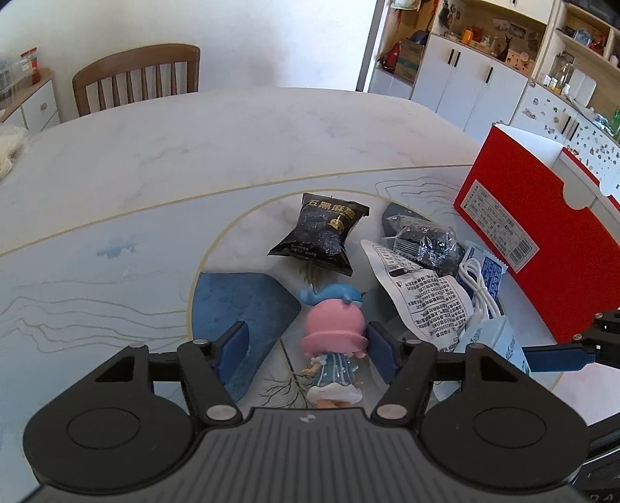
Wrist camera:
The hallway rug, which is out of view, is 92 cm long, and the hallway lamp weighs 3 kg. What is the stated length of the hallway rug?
92 cm

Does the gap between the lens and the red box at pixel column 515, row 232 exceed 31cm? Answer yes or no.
no

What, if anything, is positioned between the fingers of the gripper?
A small doll-like figurine

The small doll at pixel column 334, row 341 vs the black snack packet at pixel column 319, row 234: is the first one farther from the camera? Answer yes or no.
no

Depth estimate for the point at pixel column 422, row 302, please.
18.2cm

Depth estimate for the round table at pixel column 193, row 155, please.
26.8cm

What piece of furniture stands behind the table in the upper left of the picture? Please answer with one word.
Chair

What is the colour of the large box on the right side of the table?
The large box is red.

